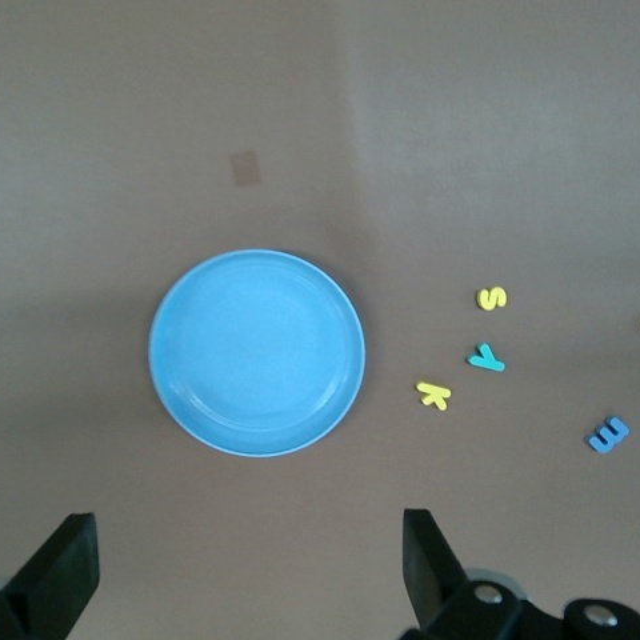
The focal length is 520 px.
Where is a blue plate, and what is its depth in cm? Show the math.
Location: (256, 352)
Endpoints: (150, 353), (364, 353)
Apparent size = 364 - 150 = 214 px
True size ~ 19.7 cm
Distance from the camera = focal length * true size / apparent size = 520 * 19.7 / 214 = 47.9 cm
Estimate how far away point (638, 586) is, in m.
0.55
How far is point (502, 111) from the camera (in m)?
0.45
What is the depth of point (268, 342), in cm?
49.0
